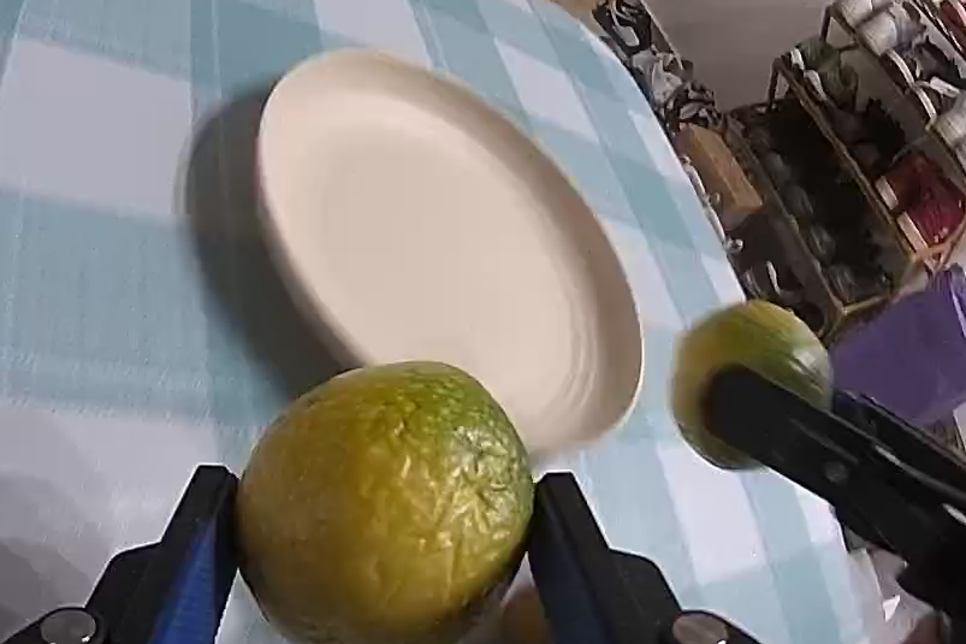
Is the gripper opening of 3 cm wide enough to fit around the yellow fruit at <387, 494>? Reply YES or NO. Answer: NO
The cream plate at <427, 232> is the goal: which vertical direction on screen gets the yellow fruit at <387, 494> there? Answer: Up
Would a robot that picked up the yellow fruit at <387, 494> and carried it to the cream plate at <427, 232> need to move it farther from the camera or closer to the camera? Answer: Farther
